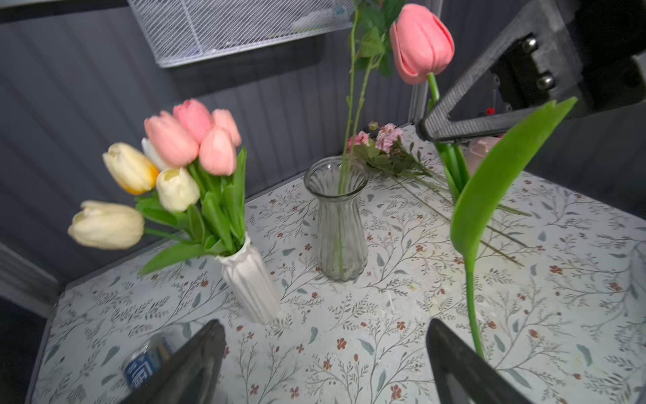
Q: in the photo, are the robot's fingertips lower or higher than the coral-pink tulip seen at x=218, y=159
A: Lower
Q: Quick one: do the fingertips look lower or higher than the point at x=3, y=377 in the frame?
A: Higher
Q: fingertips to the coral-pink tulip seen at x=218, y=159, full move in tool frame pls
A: Left: 9.7cm, up: 2.6cm, forward: 14.2cm
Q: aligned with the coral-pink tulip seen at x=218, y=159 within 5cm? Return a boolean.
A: False
